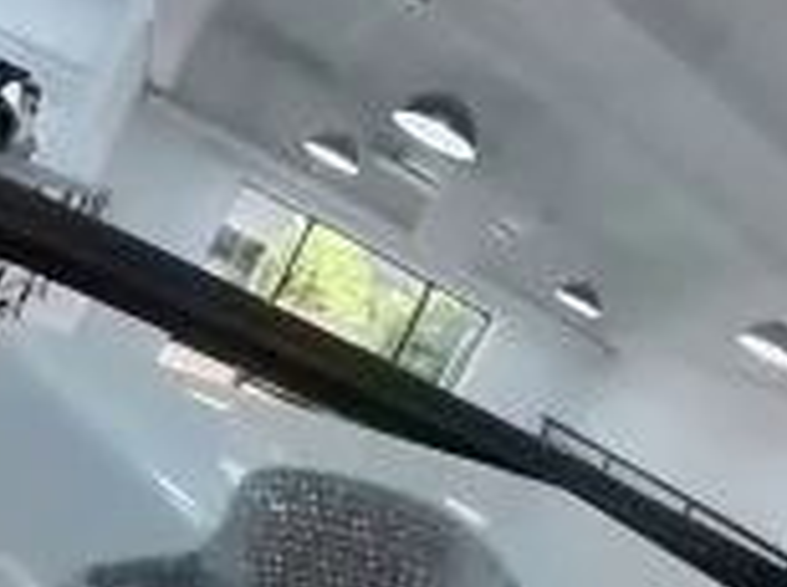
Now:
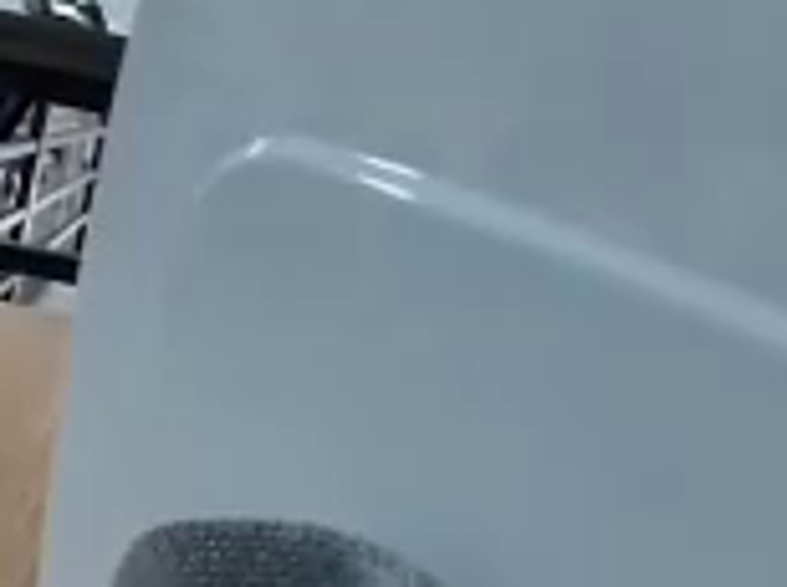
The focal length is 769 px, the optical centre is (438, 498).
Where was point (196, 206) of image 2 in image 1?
out of view
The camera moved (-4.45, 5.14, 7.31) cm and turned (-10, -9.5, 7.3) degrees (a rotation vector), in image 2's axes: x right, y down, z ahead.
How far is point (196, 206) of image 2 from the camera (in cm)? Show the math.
In image 1: out of view, so can't triangulate
Depth by eye ≈ 12.7 cm
